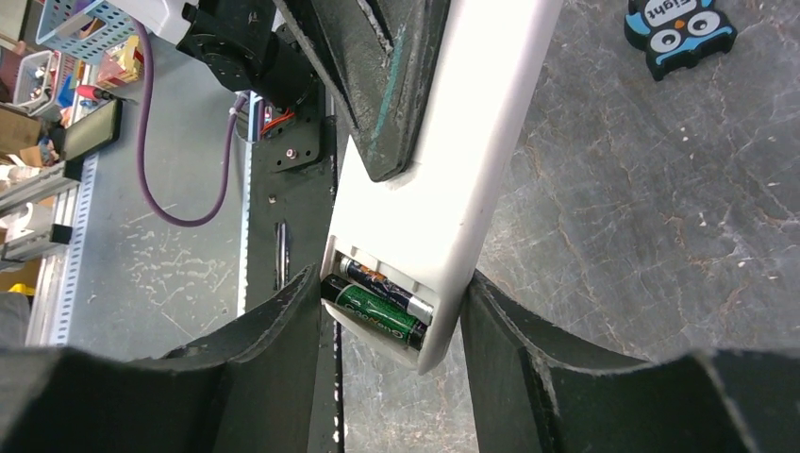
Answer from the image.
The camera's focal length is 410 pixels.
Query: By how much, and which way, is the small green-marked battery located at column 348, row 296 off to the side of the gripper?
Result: 0.015 m to the left.
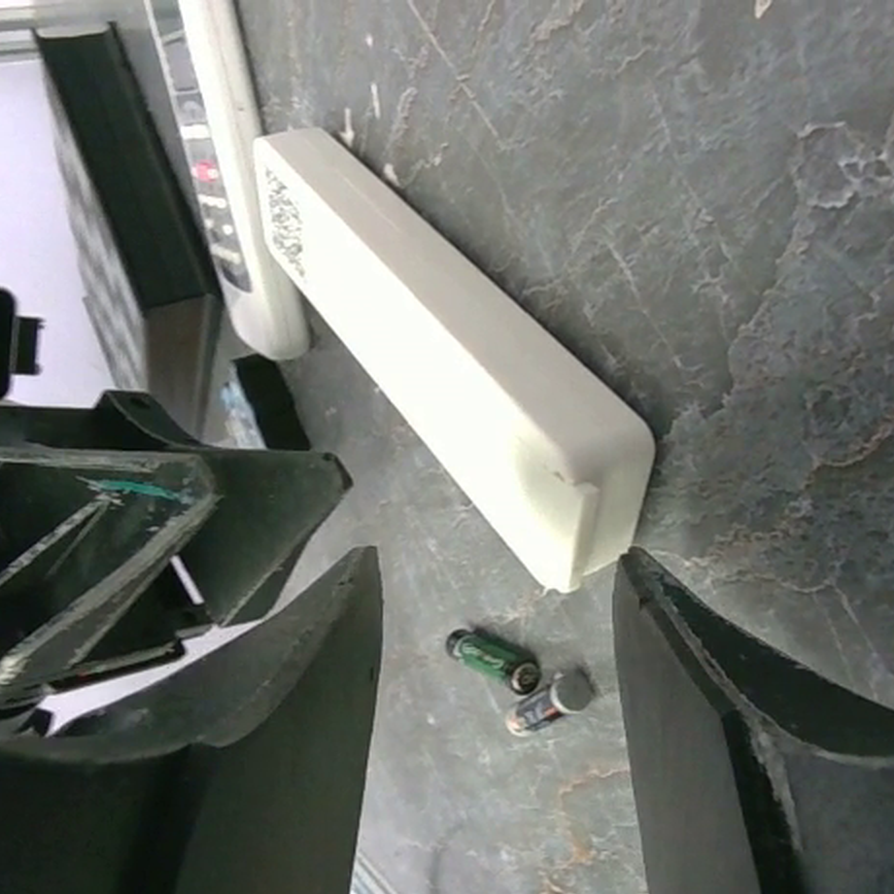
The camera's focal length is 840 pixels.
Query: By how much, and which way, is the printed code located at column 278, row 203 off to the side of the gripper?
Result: 0.059 m to the left.
